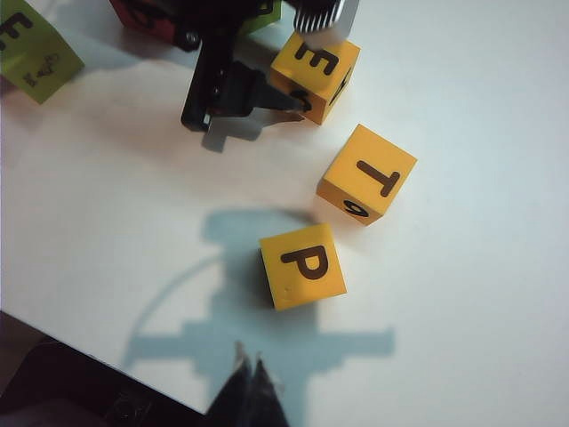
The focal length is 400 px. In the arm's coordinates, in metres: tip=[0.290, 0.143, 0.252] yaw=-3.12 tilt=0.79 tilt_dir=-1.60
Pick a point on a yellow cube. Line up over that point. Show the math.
Yellow cube: pixel (299, 258)
Going straight down, the gripper lands at: (265, 327)
Offset right in the image ≈ 0.022 m
Offset up in the image ≈ 0.048 m
Image right, in the arm's axes = (cos(yaw), sin(yaw)) = (cos(-3.12), sin(-3.12)) = (-1.000, -0.022)
Image up, in the arm's axes = (-sin(yaw), cos(yaw)) = (0.022, -1.000)
Move = offset right * image right + offset up * image up = 0.022 * (-1.000, -0.022) + 0.048 * (0.022, -1.000) = (-0.021, -0.048) m
Goal = tip + move = (0.290, 0.143) + (-0.021, -0.048) = (0.269, 0.095) m
Distance to move = sqrt((-0.021)^2 + (-0.048)^2) = 0.052 m
Lined up before moving (within 0.02 m)? 0.052 >= 0.02, so no
